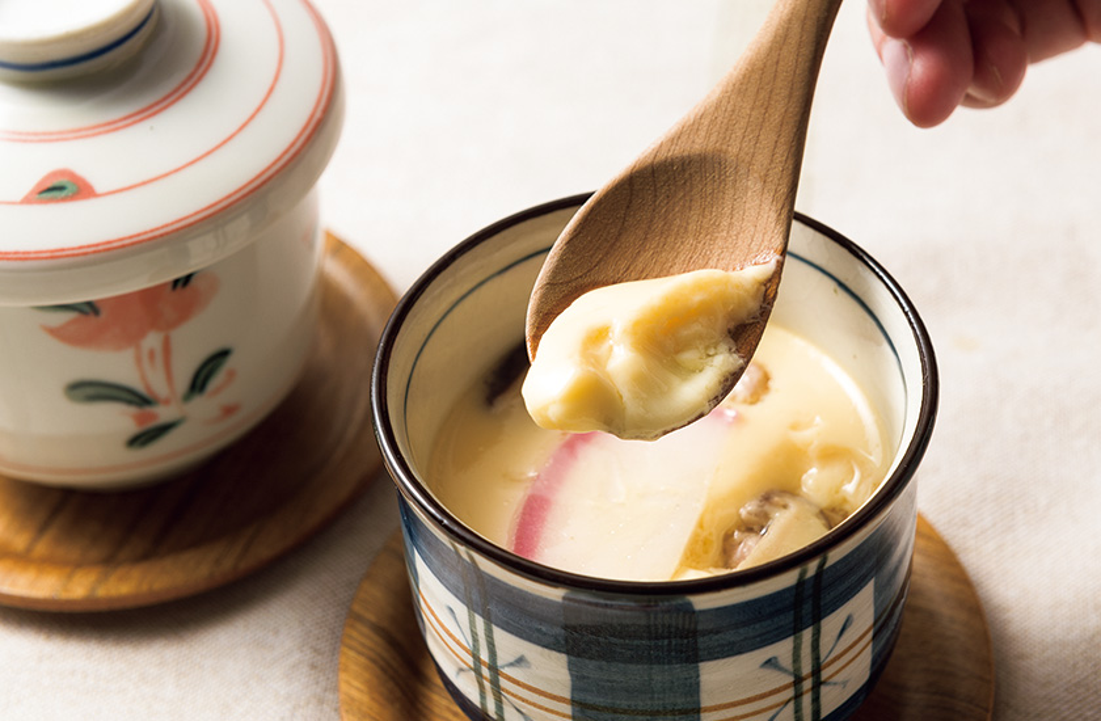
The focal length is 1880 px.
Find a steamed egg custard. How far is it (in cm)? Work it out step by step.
Pixel: (671, 476)
Edges: (439, 496), (884, 452)
Size in the image = sqrt((884 - 439)**2 + (496 - 452)**2) = 447 px
Actual size ~ 7.2 cm
Distance = focal length * actual size / size in the image = 1880 * 7.2 / 447 = 30.3 cm
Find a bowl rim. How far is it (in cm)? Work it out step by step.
Pixel: (642, 586)
Edges: (375, 429), (926, 445)
Size in the image = sqrt((926 - 375)**2 + (445 - 429)**2) = 551 px
Actual size ~ 7.6 cm
Distance = focal length * actual size / size in the image = 1880 * 7.6 / 551 = 25.9 cm
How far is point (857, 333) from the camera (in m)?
0.30
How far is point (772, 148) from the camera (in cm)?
29.1
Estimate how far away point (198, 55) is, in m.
0.33
